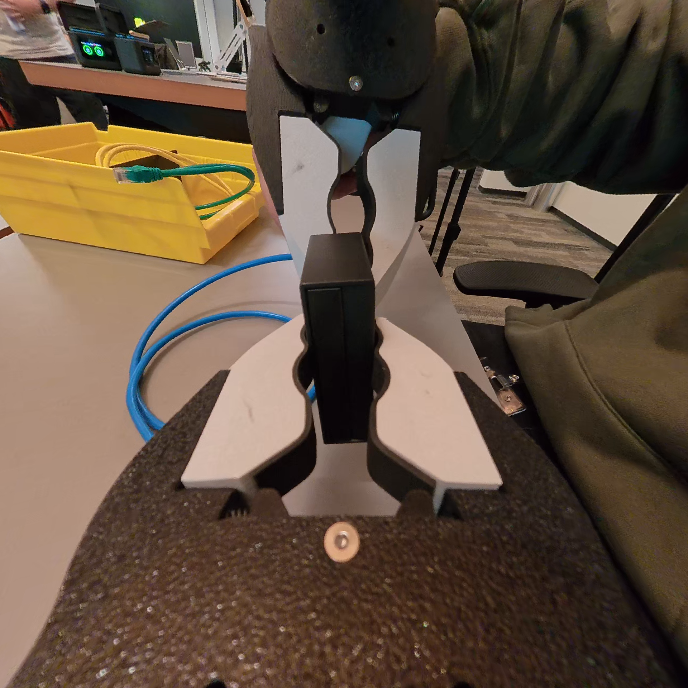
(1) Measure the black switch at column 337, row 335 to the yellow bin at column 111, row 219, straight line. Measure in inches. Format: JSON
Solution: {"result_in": 15}
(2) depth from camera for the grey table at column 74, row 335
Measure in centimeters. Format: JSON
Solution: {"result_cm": 26}
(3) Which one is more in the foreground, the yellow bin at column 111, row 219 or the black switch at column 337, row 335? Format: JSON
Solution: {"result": "black switch"}
